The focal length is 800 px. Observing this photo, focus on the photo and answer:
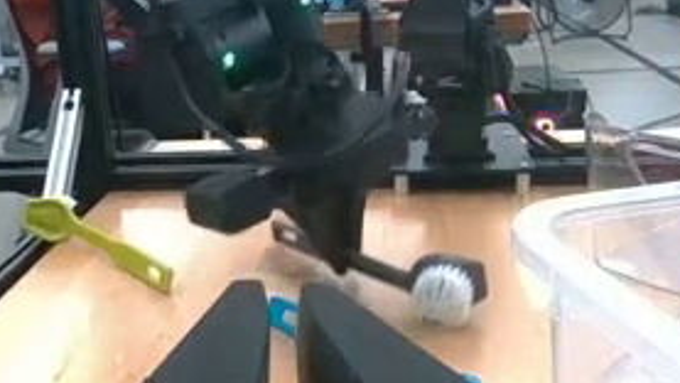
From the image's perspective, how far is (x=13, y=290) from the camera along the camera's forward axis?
23.87 inches

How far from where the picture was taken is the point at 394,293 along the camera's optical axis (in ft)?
1.865

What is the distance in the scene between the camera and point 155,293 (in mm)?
596

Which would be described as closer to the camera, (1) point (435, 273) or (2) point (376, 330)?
(2) point (376, 330)

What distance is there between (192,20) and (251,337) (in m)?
0.376

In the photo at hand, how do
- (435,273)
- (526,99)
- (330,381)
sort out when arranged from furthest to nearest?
(526,99) → (435,273) → (330,381)

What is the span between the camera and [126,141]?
88.1 centimetres

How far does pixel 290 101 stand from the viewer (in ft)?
1.580

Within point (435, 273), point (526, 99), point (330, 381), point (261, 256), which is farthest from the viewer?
point (526, 99)

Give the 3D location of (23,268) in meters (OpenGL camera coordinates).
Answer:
(-0.277, -0.068, -0.664)

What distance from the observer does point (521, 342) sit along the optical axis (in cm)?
51.1

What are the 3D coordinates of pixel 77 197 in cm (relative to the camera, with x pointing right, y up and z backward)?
(-27.3, -0.6, -79.7)

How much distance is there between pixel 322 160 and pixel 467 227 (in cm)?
24.3

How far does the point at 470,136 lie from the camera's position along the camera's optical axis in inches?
30.72

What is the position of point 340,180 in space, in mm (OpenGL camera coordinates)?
(-2, 7, -507)

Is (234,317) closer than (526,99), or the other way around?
(234,317)

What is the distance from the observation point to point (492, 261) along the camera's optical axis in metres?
0.628

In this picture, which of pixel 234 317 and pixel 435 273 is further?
pixel 435 273

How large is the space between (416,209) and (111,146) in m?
0.329

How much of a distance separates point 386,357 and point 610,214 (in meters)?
0.218

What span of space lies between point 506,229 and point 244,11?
334 millimetres

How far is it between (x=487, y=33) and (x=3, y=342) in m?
0.483

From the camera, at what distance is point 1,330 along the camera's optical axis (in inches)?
21.22
